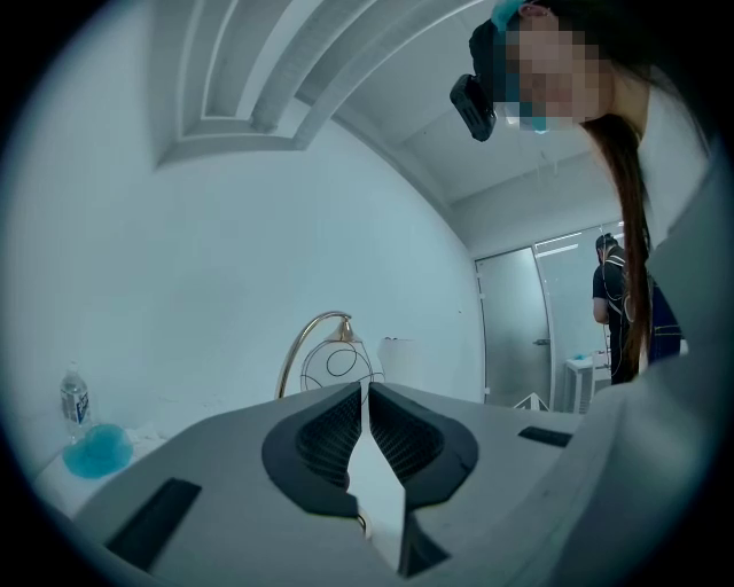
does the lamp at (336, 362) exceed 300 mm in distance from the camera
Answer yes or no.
no

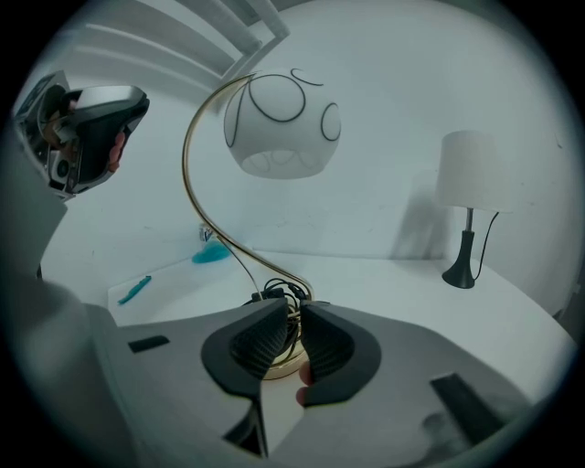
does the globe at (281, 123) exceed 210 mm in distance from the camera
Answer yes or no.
no

